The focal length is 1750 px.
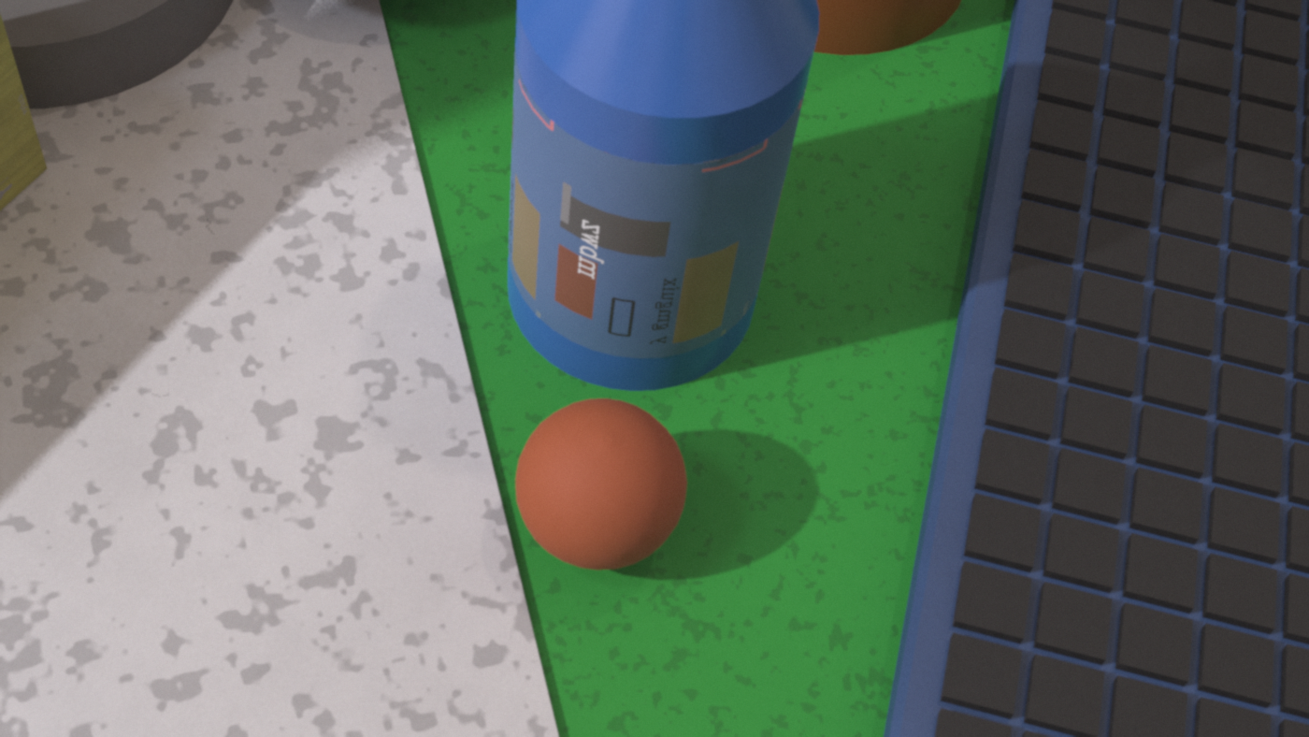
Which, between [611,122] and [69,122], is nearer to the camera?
[611,122]

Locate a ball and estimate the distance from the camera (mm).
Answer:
(600,484), 387 mm

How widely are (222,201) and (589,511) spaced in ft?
0.49

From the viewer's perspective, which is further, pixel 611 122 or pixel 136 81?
pixel 136 81

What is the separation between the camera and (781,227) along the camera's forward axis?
481mm

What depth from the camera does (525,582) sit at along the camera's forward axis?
0.41m

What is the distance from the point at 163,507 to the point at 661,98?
0.513ft

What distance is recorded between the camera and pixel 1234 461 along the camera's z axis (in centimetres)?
43.0

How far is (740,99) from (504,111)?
0.479 ft

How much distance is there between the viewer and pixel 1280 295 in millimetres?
461

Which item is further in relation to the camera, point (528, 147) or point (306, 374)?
point (306, 374)

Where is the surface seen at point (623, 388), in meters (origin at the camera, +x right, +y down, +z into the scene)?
(-0.008, 0.005, 0.446)

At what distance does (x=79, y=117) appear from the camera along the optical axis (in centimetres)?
47.8

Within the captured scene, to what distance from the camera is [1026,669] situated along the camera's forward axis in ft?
1.30

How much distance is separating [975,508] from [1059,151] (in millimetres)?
121

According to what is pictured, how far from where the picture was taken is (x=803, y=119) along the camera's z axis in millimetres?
504

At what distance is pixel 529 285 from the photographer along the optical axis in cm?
43.3

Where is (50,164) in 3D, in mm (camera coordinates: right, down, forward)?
(-162, -55, 468)
